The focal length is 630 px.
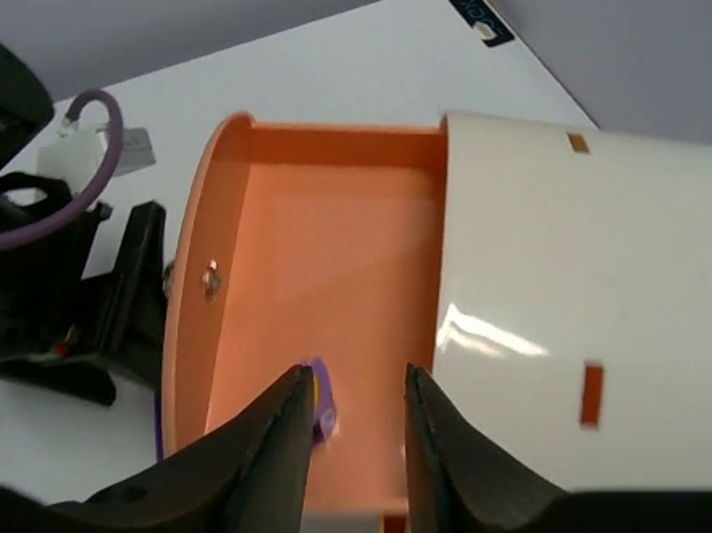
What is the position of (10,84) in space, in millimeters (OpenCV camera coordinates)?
(-156, -82, 297)

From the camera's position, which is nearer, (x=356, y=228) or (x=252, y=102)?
(x=356, y=228)

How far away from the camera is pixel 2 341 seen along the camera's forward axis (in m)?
0.35

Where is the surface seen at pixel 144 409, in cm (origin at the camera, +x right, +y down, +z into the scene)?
(-15.4, 10.4, 46.0)

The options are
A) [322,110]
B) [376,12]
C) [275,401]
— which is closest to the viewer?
[275,401]

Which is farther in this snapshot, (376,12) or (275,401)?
(376,12)

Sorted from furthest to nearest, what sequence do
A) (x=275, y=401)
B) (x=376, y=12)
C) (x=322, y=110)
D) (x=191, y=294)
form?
(x=376, y=12)
(x=322, y=110)
(x=191, y=294)
(x=275, y=401)

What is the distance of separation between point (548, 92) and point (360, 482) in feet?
1.63

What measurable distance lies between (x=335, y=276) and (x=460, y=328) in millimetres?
102

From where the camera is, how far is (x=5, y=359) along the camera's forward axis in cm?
35.4

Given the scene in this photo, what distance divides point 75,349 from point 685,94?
1.569 feet

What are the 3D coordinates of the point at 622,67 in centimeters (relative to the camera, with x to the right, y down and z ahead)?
(23.3, -17.4, 55.4)

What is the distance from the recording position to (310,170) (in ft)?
1.12

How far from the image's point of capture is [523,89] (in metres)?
0.63

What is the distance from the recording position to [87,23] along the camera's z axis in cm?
62.4

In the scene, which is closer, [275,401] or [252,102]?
[275,401]

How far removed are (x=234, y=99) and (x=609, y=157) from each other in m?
0.44

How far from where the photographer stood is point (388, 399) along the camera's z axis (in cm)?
26.9

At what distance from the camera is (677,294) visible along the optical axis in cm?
22.1

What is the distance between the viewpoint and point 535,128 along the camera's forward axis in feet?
0.91

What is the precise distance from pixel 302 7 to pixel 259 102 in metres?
0.16

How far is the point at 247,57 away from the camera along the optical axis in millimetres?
655

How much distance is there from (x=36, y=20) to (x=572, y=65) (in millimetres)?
501
